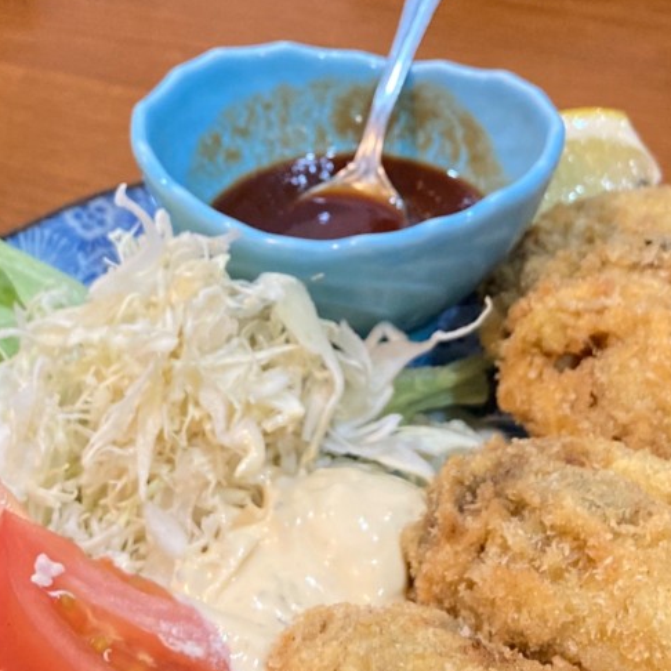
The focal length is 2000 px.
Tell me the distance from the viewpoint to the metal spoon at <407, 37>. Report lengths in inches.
18.8 in
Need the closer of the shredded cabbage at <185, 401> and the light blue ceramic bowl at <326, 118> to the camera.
The shredded cabbage
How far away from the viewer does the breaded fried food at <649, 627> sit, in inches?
13.6 in
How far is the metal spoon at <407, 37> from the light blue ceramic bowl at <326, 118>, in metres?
0.027 m
